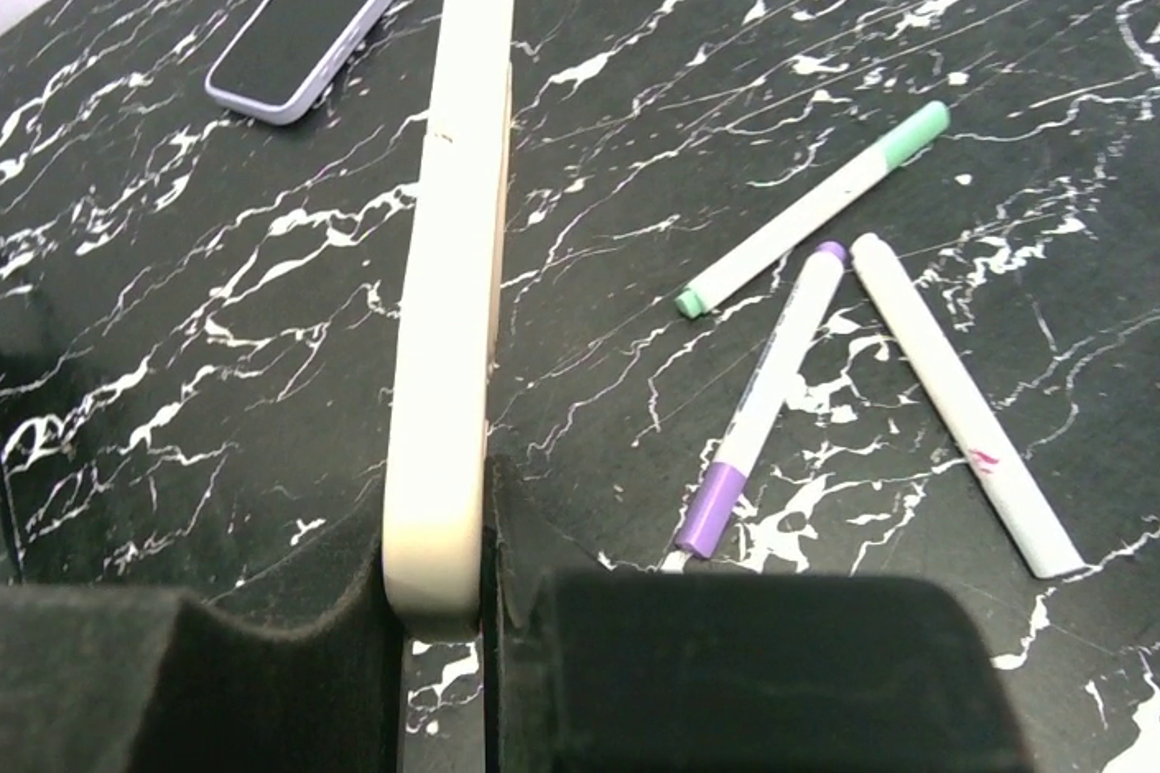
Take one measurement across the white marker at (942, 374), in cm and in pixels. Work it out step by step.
Real span ≈ 12.2 cm
Edge pixels: (860, 237), (1062, 574)
Span in pixels = √((1062 - 860)² + (574 - 237)²) = 393 px
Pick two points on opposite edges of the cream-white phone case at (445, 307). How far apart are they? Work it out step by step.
Real span ≈ 1.3 cm
Edge pixels: (400, 305), (496, 311)
Span in pixels = √((496 - 400)² + (311 - 305)²) = 96 px
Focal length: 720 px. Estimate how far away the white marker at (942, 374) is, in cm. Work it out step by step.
Depth = focal length × real span / span in pixels = 720 × 12.2 / 393 = 22.4 cm
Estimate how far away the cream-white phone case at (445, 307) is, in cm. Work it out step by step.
Depth = focal length × real span / span in pixels = 720 × 1.3 / 96 = 9.8 cm
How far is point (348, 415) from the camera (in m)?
0.300
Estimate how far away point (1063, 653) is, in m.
0.195
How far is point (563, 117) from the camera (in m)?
0.330
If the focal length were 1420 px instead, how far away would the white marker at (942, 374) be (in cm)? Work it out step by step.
Depth = focal length × real span / span in pixels = 1420 × 12.2 / 393 = 44.1 cm
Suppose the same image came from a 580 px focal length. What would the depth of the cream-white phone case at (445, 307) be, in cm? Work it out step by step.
Depth = focal length × real span / span in pixels = 580 × 1.3 / 96 = 7.9 cm
